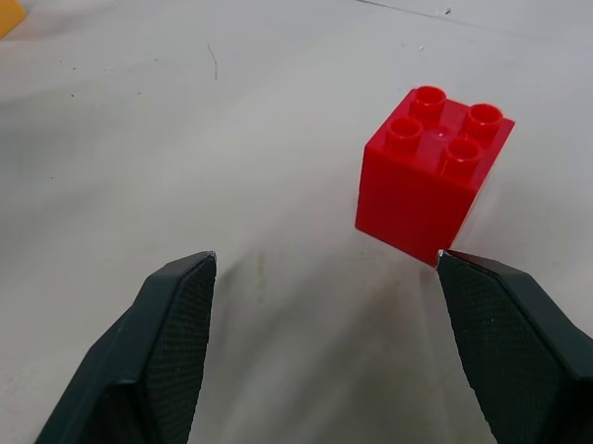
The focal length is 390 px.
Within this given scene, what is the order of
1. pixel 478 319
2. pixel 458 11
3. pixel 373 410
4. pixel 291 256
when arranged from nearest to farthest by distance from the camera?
pixel 478 319 → pixel 373 410 → pixel 291 256 → pixel 458 11

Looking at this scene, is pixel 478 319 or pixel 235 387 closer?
pixel 478 319

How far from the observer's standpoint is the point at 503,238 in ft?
0.444

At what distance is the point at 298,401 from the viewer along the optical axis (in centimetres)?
10.5

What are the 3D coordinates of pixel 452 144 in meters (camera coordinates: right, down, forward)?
(0.042, -0.021, 0.106)

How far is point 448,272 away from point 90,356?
0.272 feet

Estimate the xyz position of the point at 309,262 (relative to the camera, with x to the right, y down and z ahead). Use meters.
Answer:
(0.004, 0.014, 0.133)

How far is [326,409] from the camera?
0.104 m

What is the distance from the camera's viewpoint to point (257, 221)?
0.145 metres

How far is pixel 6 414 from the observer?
0.107 meters

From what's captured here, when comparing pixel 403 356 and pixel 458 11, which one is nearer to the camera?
pixel 403 356

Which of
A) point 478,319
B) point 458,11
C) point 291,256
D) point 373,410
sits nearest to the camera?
point 478,319

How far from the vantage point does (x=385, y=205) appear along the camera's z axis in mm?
122

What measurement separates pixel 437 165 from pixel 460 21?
0.171 metres

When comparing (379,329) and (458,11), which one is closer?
(379,329)

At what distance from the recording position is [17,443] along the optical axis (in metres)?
0.103

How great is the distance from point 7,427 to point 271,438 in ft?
0.246

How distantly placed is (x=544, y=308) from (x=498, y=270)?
0.044 ft

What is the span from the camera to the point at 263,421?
0.102 m

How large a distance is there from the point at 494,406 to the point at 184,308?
0.202ft

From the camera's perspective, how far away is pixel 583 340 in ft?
0.203

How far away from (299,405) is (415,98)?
9.4cm

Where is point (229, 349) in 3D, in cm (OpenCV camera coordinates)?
(-2.0, 3.8, 11.5)
